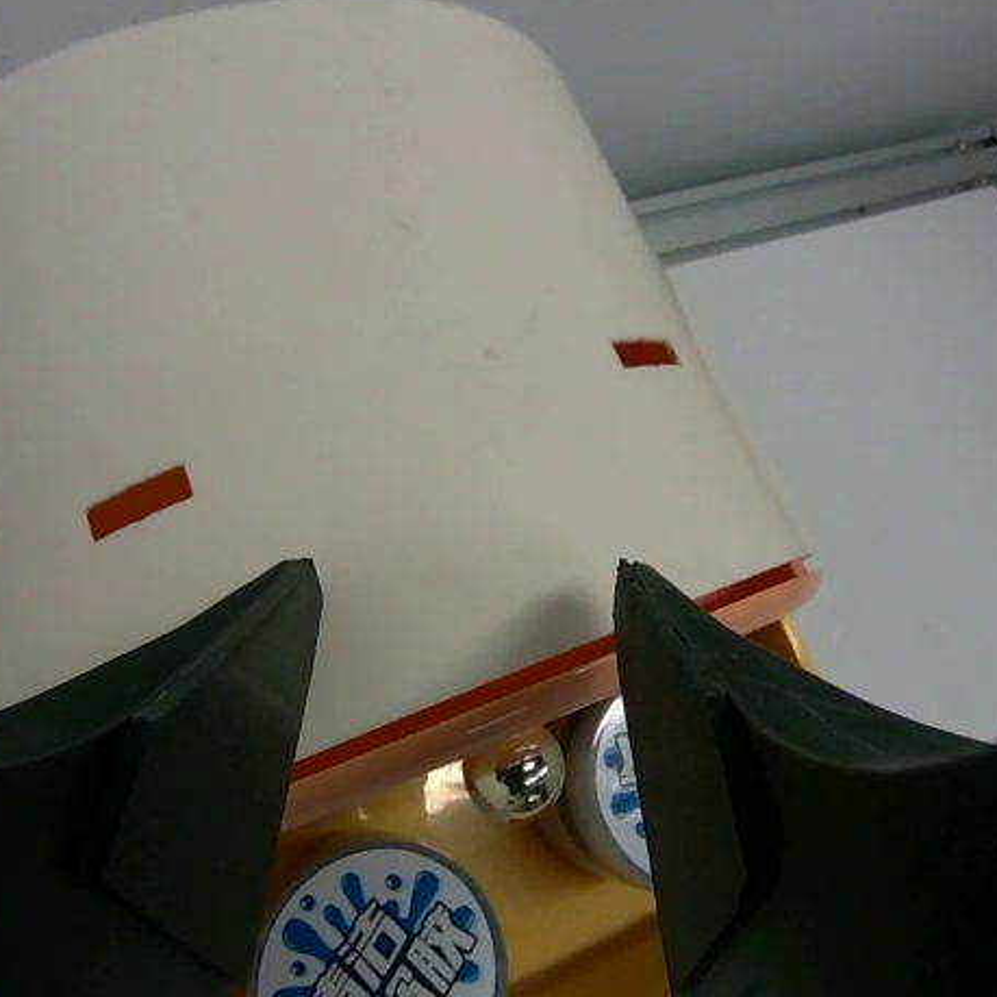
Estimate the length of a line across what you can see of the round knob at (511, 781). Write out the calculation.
Actual span ≈ 2.2 cm
Endpoints: (474, 799), (563, 758)
Apparent span = √((563 − 474)² + (799 − 758)²) = 98 px
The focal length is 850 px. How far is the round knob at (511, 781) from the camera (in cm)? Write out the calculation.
Depth = focal length × actual span ÷ apparent span = 850 × 2.2 ÷ 98 = 19.1 cm
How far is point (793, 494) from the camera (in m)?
0.475
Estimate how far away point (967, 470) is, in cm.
50.6
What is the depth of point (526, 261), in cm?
19.1
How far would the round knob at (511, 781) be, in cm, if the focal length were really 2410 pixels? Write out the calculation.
Depth = focal length × actual span ÷ apparent span = 2410 × 2.2 ÷ 98 = 54.1 cm
